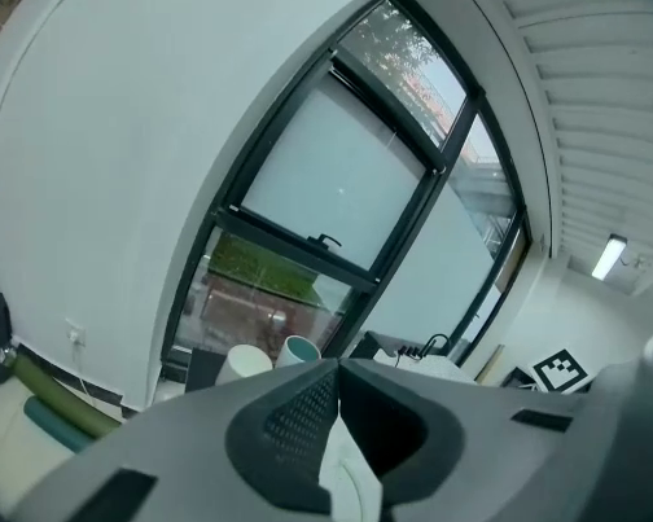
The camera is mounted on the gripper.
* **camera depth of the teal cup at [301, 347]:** 472 millimeters
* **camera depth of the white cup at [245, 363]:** 345 millimeters
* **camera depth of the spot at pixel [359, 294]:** 1374 millimeters
